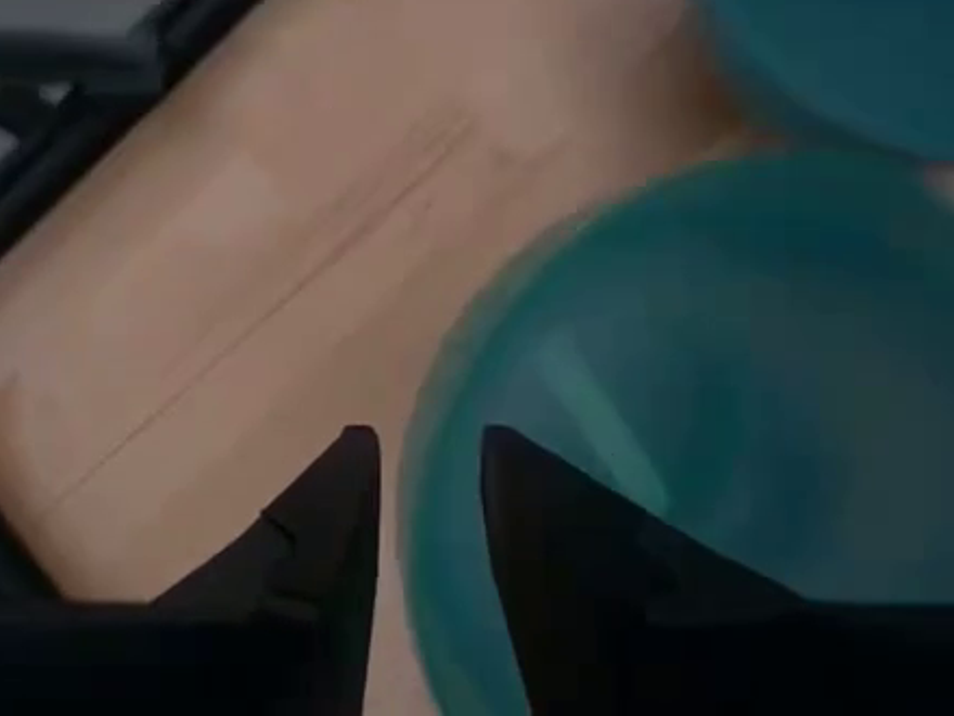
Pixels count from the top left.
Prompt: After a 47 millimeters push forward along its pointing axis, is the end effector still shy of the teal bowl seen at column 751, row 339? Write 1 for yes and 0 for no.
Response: 1

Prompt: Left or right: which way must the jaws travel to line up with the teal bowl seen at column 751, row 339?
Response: right

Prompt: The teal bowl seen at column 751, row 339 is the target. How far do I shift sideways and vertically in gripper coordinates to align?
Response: right 107 millimeters, down 21 millimeters

